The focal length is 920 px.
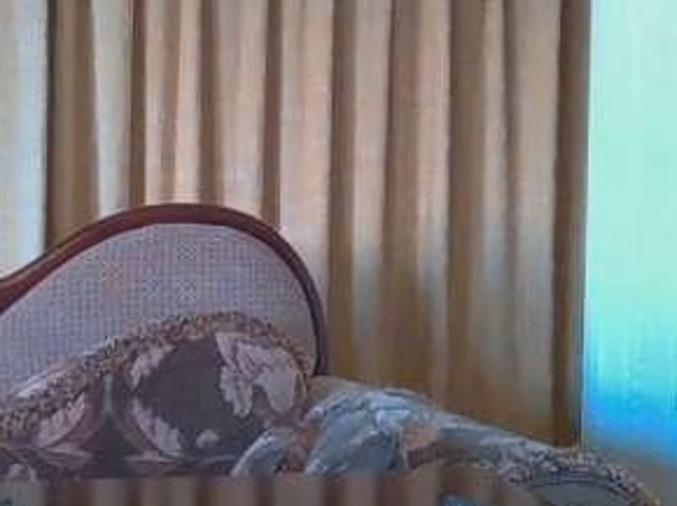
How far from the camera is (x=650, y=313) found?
212.2cm

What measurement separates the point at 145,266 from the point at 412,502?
4.064ft

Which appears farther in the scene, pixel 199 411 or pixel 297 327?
pixel 297 327

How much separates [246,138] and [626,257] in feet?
3.279

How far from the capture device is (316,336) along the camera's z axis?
194.3cm

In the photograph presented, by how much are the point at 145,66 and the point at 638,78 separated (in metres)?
1.192

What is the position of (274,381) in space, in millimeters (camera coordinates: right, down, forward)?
(-116, 230, 1631)

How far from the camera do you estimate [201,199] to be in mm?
2438

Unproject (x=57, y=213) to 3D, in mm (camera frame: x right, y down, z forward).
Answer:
(-716, -104, 2266)

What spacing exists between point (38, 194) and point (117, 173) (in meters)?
0.234

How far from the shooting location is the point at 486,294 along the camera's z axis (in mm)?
2748

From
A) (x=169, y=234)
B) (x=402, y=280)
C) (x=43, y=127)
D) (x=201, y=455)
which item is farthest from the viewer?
(x=402, y=280)

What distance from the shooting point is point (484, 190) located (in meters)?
2.749

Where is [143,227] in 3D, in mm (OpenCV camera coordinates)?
(-396, -53, 1831)

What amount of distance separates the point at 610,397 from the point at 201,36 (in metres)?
1.373

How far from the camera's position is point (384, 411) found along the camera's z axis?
1551 millimetres

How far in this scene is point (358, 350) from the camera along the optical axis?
8.518ft

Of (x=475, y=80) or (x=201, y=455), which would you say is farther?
(x=475, y=80)

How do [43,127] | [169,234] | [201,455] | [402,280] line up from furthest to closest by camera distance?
[402,280] → [43,127] → [169,234] → [201,455]

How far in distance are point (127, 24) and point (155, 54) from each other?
0.107 meters

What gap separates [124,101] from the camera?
2.371 meters

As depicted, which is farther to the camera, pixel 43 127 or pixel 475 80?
pixel 475 80

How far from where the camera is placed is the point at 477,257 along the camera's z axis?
2.738 m
